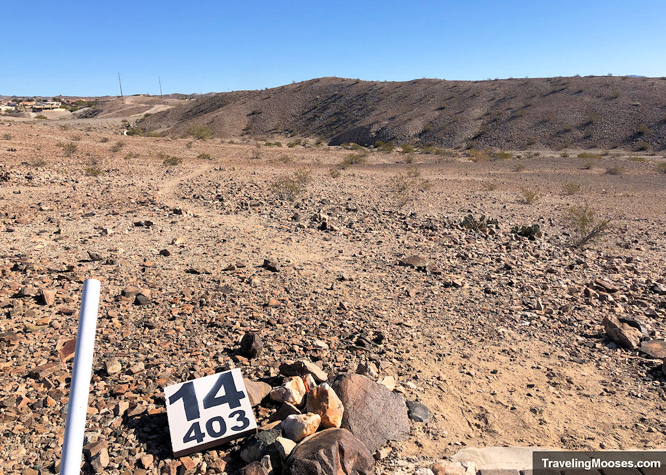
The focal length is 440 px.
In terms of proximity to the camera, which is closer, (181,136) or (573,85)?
(181,136)

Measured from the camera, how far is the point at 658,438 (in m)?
4.01

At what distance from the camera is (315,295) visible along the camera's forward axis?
6.38 meters

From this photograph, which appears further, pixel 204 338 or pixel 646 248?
pixel 646 248

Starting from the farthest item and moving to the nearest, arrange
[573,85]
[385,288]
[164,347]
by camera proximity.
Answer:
[573,85] > [385,288] > [164,347]

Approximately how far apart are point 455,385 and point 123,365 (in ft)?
11.2

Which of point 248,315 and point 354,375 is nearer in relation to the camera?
point 354,375

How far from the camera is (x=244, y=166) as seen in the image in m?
19.9

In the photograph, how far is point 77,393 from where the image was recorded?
1.57 meters

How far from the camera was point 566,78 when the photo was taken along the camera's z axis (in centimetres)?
5319

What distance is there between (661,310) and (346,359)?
5174 millimetres

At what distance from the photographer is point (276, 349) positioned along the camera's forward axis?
16.0 feet

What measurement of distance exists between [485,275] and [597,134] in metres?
39.9

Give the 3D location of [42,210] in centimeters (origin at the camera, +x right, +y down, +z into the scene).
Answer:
(-644, -59, 970)

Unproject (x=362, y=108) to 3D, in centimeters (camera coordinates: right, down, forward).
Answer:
(367, -1603, 5416)

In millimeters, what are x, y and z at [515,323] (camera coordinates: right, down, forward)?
(2538, 1203, 6082)

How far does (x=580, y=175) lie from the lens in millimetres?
22141

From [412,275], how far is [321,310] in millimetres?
2224

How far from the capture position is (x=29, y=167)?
566 inches

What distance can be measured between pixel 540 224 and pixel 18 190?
14.3 metres

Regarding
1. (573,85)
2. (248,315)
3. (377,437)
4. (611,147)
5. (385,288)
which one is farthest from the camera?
(573,85)

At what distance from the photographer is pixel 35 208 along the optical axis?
982 centimetres

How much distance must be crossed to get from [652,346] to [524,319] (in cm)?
149
